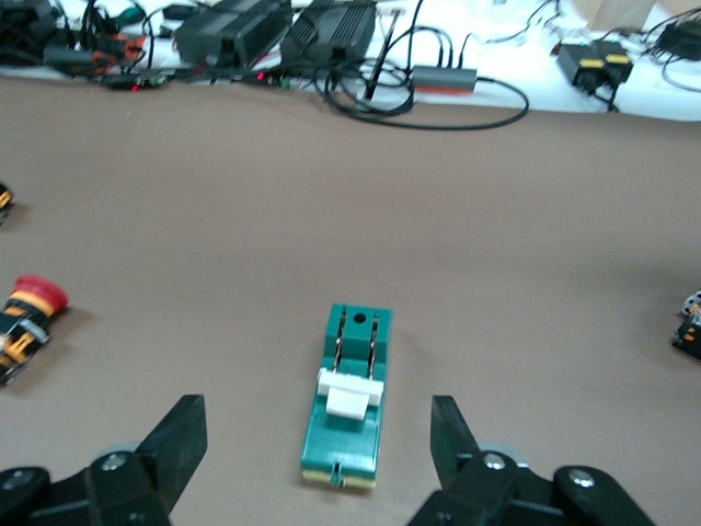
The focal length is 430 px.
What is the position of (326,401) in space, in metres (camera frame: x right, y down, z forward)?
(-0.015, 0.076, 0.241)

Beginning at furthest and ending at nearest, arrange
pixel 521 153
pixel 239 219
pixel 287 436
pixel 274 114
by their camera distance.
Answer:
pixel 274 114 > pixel 521 153 > pixel 239 219 > pixel 287 436

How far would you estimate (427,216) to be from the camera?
427 mm

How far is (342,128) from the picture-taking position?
550 mm

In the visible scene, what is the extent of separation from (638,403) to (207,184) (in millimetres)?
438

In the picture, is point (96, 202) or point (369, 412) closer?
point (369, 412)

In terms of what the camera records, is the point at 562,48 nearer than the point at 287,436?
No

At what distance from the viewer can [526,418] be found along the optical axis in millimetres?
281

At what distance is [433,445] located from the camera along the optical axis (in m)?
0.150

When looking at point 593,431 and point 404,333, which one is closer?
point 593,431

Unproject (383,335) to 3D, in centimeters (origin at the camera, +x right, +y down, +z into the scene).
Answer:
(1.9, 4.3, 27.1)

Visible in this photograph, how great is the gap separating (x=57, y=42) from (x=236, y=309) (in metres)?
0.703

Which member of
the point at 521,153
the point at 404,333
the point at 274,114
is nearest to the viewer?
the point at 404,333

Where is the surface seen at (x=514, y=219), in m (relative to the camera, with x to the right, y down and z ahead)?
(0.160, -0.048, 0.423)

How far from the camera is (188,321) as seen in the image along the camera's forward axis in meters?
0.337

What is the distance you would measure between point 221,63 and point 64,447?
1.951 ft

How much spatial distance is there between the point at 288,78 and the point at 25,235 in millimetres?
407

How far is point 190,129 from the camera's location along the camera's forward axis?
1.801 feet

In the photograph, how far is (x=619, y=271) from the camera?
374 millimetres

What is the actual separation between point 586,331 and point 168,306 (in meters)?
0.335

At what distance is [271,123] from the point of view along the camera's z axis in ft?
1.835

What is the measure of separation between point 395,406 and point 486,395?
0.209ft

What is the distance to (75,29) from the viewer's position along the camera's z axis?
0.745 metres
